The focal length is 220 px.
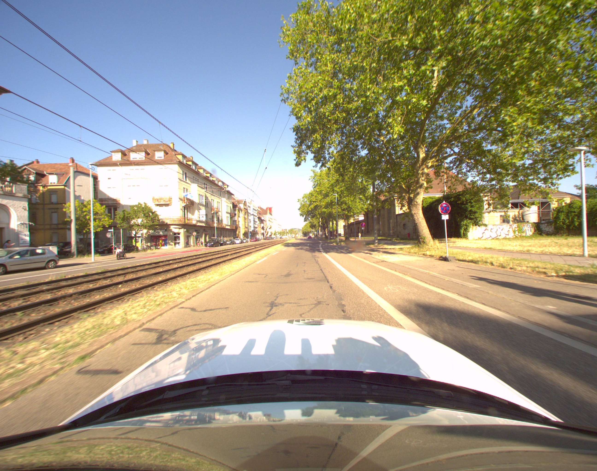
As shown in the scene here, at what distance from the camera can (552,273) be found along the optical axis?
6905mm

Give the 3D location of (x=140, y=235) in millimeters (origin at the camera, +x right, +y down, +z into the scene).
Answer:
(-29262, 293, 40207)

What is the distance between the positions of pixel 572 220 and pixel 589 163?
19.3 m

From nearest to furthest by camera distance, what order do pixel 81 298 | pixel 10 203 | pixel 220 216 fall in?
pixel 81 298
pixel 10 203
pixel 220 216

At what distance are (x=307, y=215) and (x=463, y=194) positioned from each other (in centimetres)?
5517

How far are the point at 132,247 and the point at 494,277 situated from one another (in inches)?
1666

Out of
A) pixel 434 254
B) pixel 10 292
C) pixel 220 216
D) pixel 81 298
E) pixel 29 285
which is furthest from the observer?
pixel 220 216

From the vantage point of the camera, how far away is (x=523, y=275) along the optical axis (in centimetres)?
708

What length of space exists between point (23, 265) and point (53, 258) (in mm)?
1700

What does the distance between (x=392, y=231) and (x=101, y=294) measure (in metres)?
46.5

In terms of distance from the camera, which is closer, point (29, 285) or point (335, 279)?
point (335, 279)

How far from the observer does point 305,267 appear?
11.0 metres

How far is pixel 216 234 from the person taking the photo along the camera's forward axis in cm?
5812

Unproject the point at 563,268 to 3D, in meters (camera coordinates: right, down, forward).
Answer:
(8.16, 1.07, 6.99)

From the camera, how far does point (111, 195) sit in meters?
40.3

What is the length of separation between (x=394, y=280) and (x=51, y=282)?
12651 mm

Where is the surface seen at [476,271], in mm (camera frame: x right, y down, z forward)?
(6411, 1352, 8243)

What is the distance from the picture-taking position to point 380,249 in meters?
20.6

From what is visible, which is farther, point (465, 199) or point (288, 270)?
point (465, 199)

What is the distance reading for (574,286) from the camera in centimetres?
560

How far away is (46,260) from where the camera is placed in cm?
1521

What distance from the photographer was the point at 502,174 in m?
17.3

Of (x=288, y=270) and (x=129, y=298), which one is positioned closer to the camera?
(x=129, y=298)
